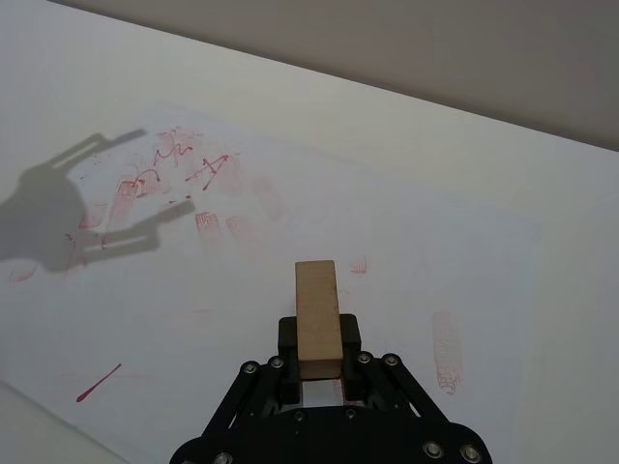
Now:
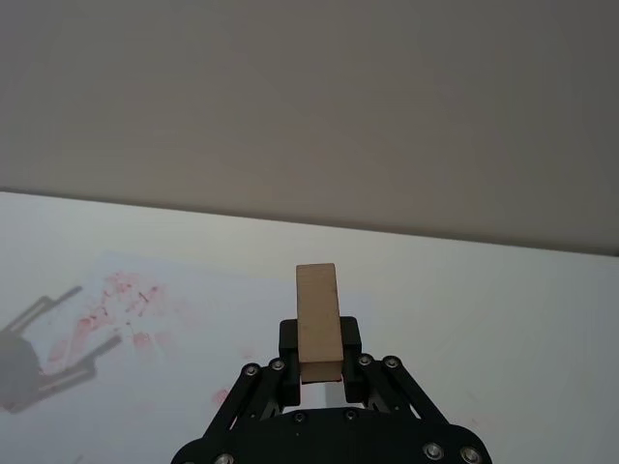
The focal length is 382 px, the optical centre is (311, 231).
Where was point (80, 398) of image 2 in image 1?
[138, 274]
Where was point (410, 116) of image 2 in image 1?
out of view
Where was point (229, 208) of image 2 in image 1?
[345, 63]
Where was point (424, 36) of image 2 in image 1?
out of view
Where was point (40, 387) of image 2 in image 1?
[87, 247]
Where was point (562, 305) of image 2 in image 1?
out of view
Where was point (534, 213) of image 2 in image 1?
out of view
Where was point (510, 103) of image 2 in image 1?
out of view
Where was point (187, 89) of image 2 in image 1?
out of view
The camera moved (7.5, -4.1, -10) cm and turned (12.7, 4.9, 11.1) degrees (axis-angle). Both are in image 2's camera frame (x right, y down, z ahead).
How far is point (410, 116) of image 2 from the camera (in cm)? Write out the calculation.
Match in image 1: out of view, so can't triangulate
Estimated depth ~ 33.5 cm
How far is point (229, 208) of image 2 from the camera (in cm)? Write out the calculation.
Match in image 1: (345, 63)
Lens distortion: small
With the camera's turn undone = (345, 63) rotated by (-12.7, -4.9, -11.1) degrees = (288, 156)
Parallax in x = 288 - 229 = 59 px
Pixels from centre = 288 - 311 = -23 px
Depth = (focal length * move right - pixels from centre * move ahead) / parallax = (382 * 7.5 - (-23) * (-10)) / 59 = (2865 - 230) / 59 = 2635 / 59 = 44.7 cm
